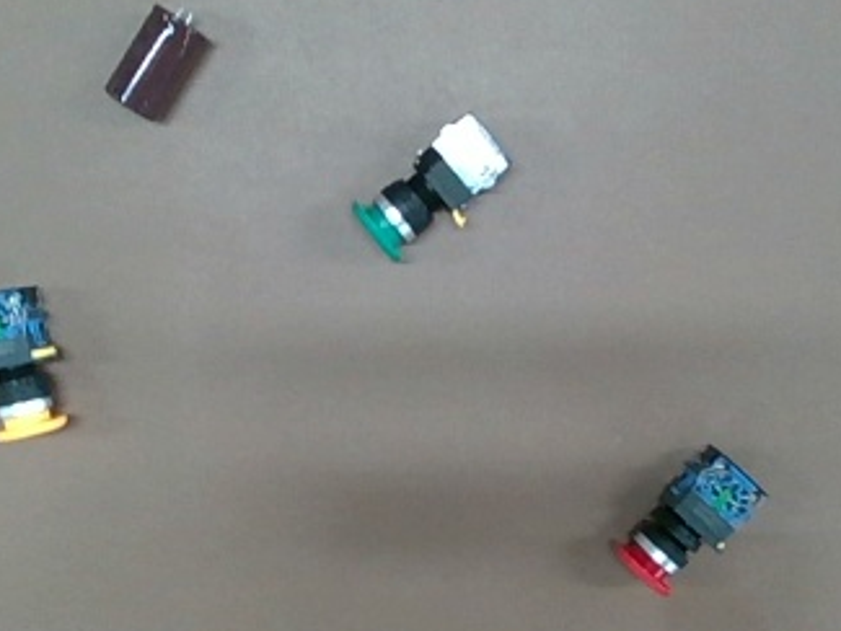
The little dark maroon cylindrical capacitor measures 3.2 cm across.
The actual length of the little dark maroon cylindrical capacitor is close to 5.5 cm.
